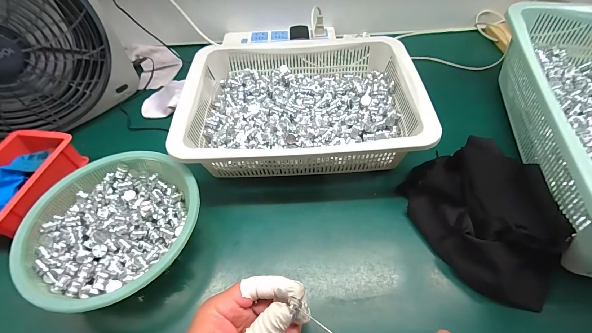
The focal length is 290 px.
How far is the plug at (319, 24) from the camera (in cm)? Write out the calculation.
Edges: (318, 15), (322, 36)
Real span ≈ 4.4 cm
Span in the image = √((322 - 318)² + (36 - 15)²) = 21 px
Depth = focal length × real span / span in the image = 290 × 4.4 / 21 = 60.8 cm
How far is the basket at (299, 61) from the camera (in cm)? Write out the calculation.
Edges: (168, 130), (442, 128)
Real span ≈ 41.5 cm
Span in the image = √((442 - 168)² + (130 - 128)²) = 274 px
Depth = focal length × real span / span in the image = 290 × 41.5 / 274 = 43.9 cm
